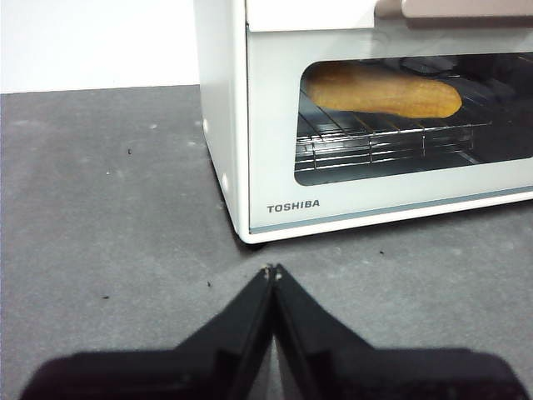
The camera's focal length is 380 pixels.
The distance from the camera to the oven @ (434, 167) is 0.301 m.
Relative to the end effector, the oven @ (434, 167) falls on the right.
